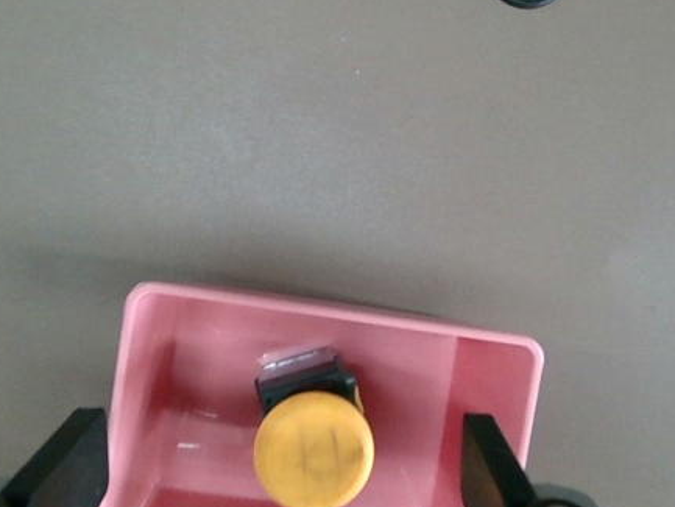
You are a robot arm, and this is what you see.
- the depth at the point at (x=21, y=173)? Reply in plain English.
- Close to 25.9 centimeters.
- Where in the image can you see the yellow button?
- (x=314, y=448)
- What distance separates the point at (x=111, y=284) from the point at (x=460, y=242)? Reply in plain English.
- I'd say 15.9 centimeters.
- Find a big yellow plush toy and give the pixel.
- This photo doesn't show any big yellow plush toy.
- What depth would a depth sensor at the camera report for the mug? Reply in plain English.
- The camera can't see the mug from here.
